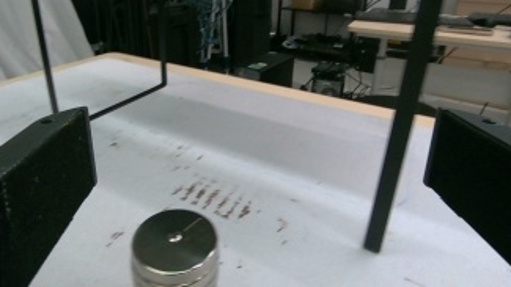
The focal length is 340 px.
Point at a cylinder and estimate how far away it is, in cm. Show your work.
Position in the image: (175, 245)
Endpoints: (131, 247), (217, 247)
Size in the image = 217 - 131 = 86 px
Actual size: about 3.9 cm
Depth = focal length * actual size / size in the image = 340 * 3.9 / 86 = 15.4 cm
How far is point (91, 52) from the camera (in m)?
2.02
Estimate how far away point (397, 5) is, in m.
1.60
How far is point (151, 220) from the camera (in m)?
0.17
